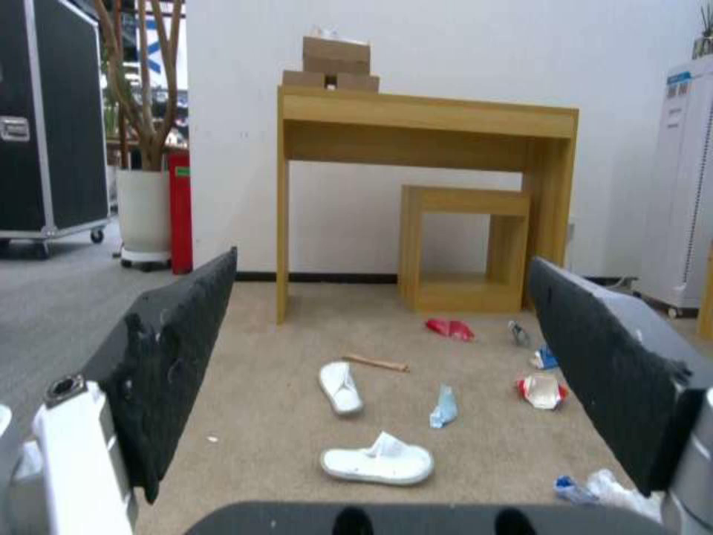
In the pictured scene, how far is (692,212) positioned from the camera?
6.086ft

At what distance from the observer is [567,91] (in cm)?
226.5

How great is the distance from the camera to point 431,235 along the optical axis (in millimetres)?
2283

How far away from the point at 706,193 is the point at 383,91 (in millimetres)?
1738

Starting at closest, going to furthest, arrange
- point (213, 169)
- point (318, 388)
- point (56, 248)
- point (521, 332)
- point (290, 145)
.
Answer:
1. point (318, 388)
2. point (521, 332)
3. point (290, 145)
4. point (213, 169)
5. point (56, 248)

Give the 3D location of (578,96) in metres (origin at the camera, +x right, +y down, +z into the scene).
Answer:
(1.423, -0.818, 2.277)

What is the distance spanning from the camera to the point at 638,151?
237.3cm

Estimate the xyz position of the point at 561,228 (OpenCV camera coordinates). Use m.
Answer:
(0.986, -0.143, 1.718)

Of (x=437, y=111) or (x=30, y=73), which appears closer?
(x=437, y=111)

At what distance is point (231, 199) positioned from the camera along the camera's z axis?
211.4 cm

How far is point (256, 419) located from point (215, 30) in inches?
67.19

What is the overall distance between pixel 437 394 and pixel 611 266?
200.5 centimetres

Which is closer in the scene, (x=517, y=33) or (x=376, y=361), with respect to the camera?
(x=376, y=361)

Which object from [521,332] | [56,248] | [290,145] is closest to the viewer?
[521,332]

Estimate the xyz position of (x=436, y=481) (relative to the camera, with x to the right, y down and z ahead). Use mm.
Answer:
(186, 369, 828)

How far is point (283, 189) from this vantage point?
1.538 meters

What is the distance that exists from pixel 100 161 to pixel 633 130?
393.1 centimetres

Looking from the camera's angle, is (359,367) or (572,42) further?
(572,42)

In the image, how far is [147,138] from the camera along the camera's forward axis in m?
2.289

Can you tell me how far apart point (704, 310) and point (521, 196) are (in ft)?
3.017

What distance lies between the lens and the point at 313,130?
1.785 metres

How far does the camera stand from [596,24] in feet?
7.291

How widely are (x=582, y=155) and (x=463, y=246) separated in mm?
905
